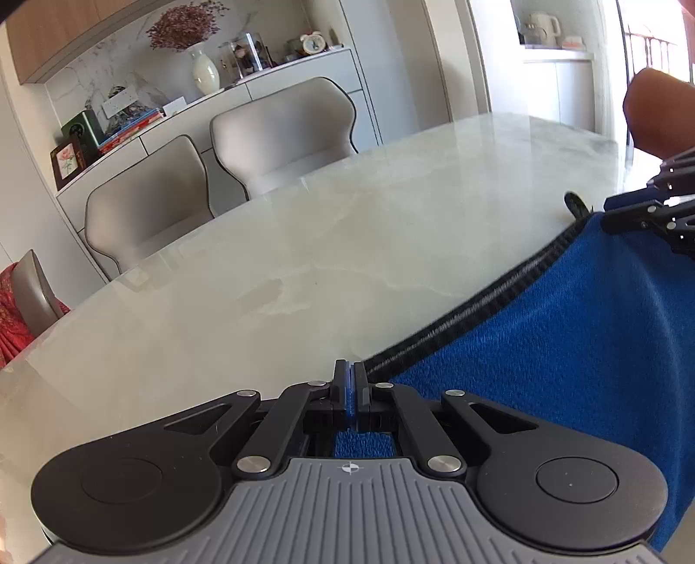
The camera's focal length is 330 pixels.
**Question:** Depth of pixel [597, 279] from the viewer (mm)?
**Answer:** about 172 mm

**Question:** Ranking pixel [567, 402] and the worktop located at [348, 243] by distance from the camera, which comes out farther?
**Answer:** the worktop located at [348, 243]

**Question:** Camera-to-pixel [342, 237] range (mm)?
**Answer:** about 313 mm

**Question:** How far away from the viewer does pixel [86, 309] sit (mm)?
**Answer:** about 389 mm

